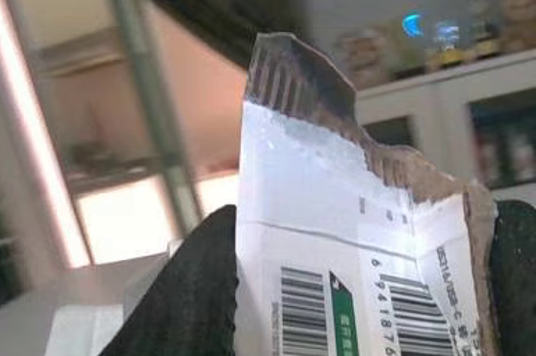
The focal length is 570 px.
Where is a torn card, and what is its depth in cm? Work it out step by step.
Position in the image: (354, 345)
Edge pixels: (240, 279), (487, 283)
Size in the image = √((487 − 240)² + (283 − 279)²) = 247 px
True size ≈ 4.0 cm
Distance from the camera = focal length × true size / size in the image = 570 × 4.0 / 247 = 9.2 cm
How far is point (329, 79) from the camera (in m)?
0.12
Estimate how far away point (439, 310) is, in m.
0.10
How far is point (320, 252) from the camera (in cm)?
10.0
